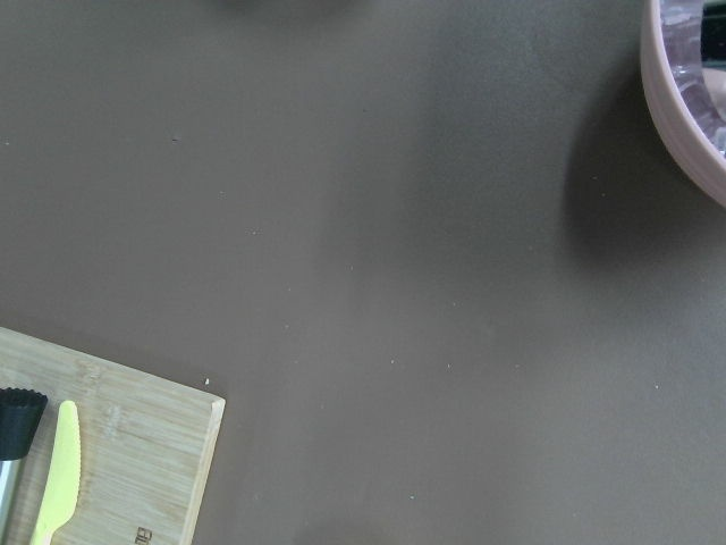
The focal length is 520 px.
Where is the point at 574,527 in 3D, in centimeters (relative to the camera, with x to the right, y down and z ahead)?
(11.5, 14.1, 28.8)

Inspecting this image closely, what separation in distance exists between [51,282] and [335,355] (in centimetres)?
20.4

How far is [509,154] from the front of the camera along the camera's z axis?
308mm

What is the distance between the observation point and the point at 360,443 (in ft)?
1.02

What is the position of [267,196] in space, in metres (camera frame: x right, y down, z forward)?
(-0.062, -0.047, 0.334)

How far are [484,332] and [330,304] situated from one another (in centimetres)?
9.3

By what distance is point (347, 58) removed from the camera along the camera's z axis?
330mm

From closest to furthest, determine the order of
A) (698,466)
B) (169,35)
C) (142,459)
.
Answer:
(698,466) < (142,459) < (169,35)

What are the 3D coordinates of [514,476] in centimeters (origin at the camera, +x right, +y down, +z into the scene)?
(8.4, 11.6, 29.5)

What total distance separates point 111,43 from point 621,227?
35.2 centimetres

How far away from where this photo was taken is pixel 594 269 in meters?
0.29

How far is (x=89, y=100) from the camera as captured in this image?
362 mm

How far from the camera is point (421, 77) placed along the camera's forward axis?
321mm

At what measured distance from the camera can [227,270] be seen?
335 mm

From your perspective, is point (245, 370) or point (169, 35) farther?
point (169, 35)

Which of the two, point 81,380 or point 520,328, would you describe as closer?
point 520,328

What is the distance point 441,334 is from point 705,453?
0.15m

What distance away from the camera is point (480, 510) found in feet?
0.98

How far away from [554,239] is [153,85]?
0.912 ft

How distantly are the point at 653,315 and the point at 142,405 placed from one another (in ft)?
0.99

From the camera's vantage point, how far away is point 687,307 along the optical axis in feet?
0.94

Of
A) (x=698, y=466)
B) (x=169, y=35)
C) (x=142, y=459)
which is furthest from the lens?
(x=169, y=35)
